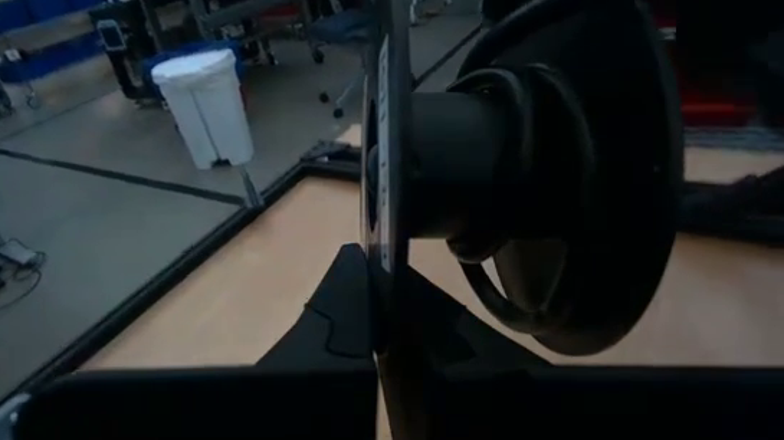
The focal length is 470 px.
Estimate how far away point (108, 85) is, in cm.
488.4
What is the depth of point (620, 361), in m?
0.37
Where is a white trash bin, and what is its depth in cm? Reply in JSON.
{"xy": [194, 76], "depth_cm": 240.7}
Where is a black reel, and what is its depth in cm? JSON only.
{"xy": [524, 163], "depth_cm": 9.7}
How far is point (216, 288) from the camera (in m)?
0.55
